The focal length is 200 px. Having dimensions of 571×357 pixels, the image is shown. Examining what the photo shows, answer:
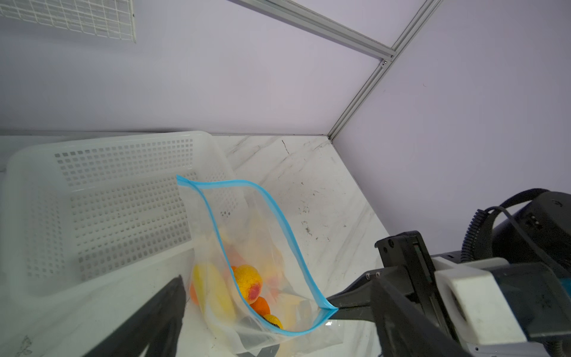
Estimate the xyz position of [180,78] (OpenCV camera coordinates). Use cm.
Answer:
(-26.1, -23.8, 52.3)

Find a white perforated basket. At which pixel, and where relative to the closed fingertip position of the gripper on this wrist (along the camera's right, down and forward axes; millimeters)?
[92, 201], offset (-399, -1, 333)

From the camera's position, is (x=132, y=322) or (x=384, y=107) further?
(x=384, y=107)

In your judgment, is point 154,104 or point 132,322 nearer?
point 132,322

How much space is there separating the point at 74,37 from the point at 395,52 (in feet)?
3.004

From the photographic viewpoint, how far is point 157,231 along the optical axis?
44.7 centimetres

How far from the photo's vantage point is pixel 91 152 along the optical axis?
40.1cm

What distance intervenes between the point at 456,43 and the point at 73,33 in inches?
38.32

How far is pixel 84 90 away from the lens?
0.456 meters

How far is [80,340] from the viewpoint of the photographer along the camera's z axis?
320 millimetres

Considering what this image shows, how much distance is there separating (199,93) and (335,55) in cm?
45.3

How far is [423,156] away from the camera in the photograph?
2.324 ft

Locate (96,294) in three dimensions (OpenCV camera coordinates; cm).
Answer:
(-32.8, 19.8, 35.6)

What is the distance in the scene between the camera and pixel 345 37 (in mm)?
614

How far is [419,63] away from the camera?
696mm

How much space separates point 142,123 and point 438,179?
3.101ft

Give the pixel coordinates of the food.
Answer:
(247, 283)

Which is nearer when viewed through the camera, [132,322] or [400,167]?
[132,322]

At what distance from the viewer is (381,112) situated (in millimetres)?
814
